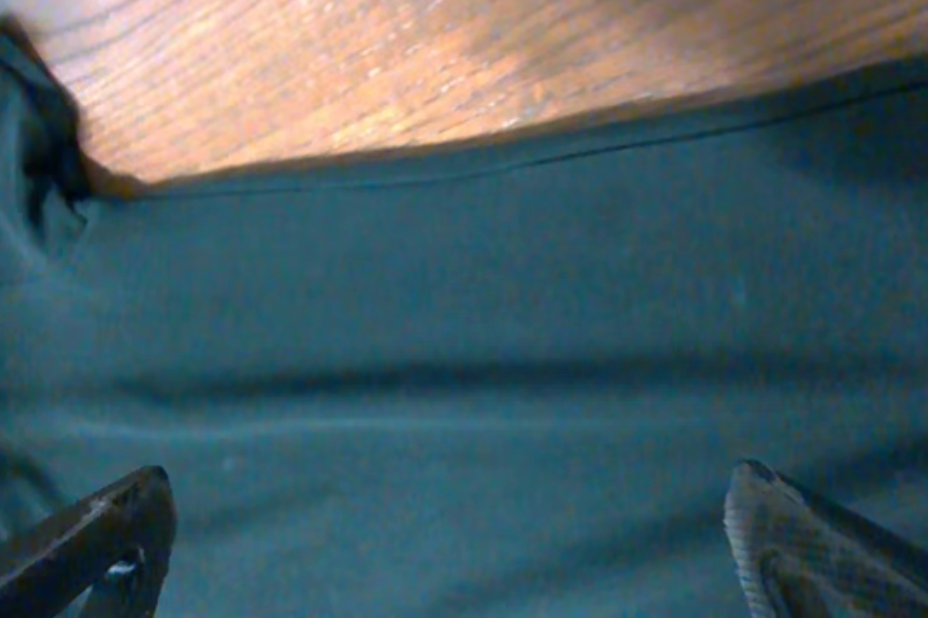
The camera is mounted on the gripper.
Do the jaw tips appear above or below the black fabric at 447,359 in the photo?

below

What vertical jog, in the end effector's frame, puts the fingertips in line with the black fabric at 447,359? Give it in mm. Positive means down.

38

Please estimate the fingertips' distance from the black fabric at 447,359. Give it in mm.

122

